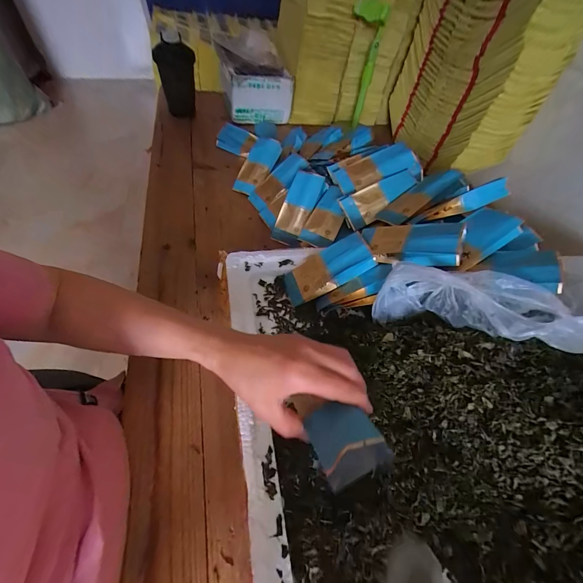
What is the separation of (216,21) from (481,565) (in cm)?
194.2

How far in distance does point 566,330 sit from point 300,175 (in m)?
0.424

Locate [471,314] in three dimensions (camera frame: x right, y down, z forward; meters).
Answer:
(0.180, 0.023, 0.304)

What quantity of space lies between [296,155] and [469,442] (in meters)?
0.509

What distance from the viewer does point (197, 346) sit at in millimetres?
281

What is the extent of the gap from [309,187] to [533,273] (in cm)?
34.7

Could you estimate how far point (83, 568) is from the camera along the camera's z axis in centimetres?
22.7

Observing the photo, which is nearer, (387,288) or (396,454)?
(396,454)

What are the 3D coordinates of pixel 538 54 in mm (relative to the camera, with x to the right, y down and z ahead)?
(401, -384, 493)

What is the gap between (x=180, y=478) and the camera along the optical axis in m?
0.307

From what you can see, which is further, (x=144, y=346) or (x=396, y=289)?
(x=396, y=289)

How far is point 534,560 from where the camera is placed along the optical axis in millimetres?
246

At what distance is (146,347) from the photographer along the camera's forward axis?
308 millimetres

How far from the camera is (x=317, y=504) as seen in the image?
0.912 feet

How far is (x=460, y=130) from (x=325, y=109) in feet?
1.113

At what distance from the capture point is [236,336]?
0.290m

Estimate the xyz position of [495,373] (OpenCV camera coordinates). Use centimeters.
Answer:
(18.9, 7.6, 28.2)

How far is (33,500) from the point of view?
193mm

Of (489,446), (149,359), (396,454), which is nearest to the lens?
(489,446)

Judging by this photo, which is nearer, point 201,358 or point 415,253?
point 201,358

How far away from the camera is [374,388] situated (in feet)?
1.115

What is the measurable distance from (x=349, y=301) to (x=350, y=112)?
0.736 metres

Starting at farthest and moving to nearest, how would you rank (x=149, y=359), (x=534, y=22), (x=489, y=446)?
(x=534, y=22)
(x=149, y=359)
(x=489, y=446)
